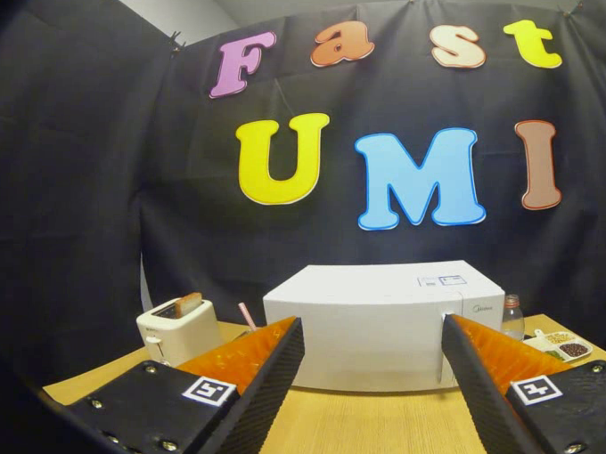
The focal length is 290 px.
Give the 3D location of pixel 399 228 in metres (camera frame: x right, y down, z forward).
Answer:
(0.255, 0.006, 0.746)

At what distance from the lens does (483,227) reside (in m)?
0.666

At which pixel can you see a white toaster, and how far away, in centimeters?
(177, 329), 51.7 centimeters

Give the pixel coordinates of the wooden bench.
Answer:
[371, 435]

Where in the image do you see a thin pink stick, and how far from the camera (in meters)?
(246,315), 0.686 meters

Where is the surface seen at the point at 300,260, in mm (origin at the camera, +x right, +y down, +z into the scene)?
(-9, 111, 848)

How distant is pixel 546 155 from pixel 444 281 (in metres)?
0.555

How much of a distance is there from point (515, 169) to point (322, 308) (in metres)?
0.654

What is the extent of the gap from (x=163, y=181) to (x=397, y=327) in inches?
37.54

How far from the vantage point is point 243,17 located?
1.719 m

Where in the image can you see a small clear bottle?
[512,315]

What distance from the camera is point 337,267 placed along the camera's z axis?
26.90 inches

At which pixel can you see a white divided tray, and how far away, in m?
[564, 345], 0.397 m

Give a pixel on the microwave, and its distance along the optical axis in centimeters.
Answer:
(382, 322), 41.6 centimeters

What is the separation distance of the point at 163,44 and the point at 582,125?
1.658 metres

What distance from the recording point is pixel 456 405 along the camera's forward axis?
1.186 ft

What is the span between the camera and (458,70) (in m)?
0.671

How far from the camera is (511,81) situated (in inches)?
23.87

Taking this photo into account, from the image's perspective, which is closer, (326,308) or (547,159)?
(326,308)

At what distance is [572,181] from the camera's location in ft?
1.805

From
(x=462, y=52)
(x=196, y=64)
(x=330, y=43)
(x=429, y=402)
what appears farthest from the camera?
(x=196, y=64)

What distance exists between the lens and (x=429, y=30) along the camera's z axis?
698 mm

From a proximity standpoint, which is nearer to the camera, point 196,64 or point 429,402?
point 429,402
